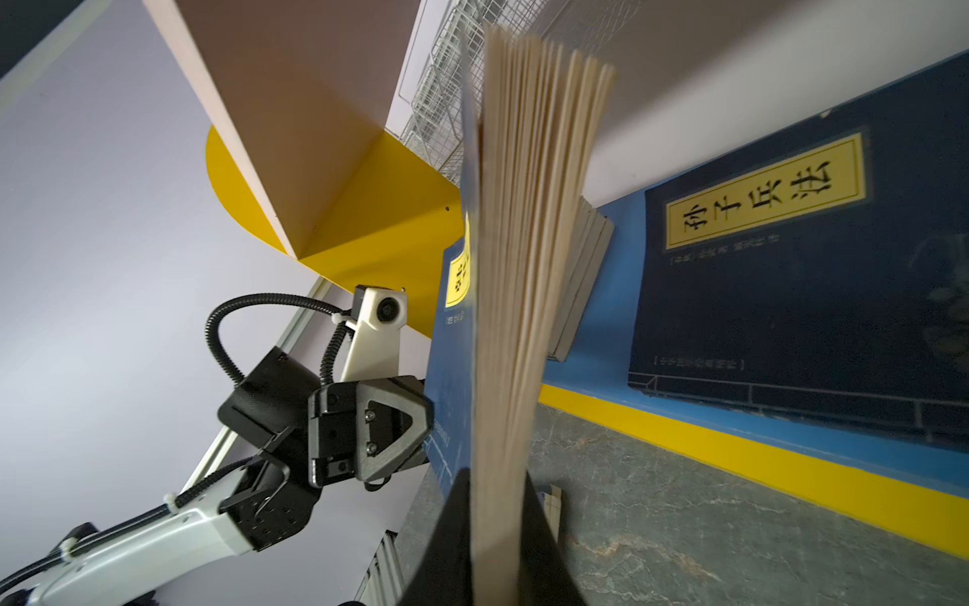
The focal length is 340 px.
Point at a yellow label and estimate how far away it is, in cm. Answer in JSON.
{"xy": [812, 182], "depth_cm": 14.9}
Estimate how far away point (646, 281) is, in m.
0.218
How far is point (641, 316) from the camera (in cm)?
21.6
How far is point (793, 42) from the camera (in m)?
0.335
